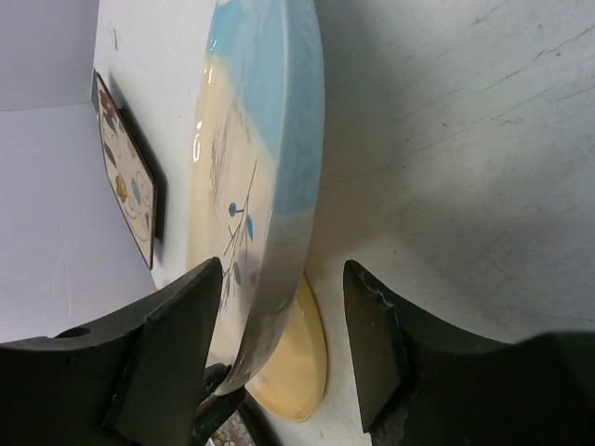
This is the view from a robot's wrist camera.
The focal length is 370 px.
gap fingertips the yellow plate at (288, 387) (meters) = 0.180
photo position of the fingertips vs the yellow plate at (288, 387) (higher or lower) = higher
